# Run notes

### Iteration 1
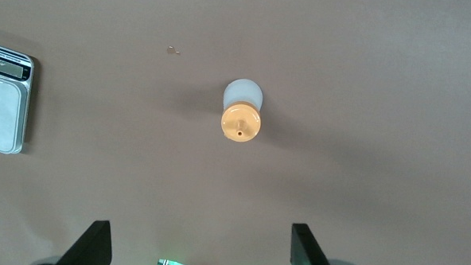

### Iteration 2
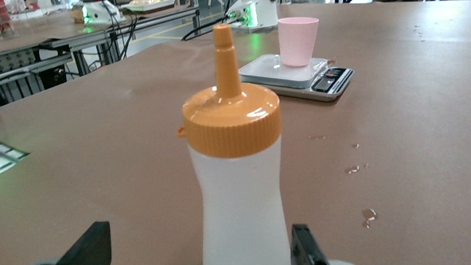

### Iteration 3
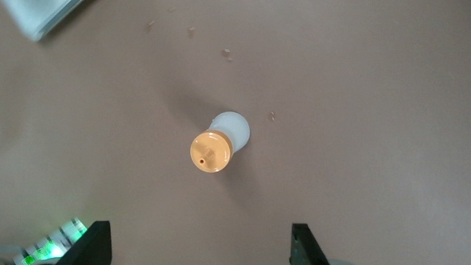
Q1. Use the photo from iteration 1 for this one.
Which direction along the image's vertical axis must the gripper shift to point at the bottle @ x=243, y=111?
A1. Up, as the camera sees it.

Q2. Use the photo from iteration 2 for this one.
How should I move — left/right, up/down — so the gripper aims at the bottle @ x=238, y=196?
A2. Slide 0.7 in to the right and 0.7 in up.

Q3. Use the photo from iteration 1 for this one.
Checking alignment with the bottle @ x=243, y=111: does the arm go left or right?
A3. The bottle @ x=243, y=111? right.

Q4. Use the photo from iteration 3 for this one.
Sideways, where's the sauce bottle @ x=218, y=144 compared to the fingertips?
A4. About 0.2 in to the right.

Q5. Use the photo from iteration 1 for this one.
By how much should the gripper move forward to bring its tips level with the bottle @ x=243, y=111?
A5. 9.9 in ahead.

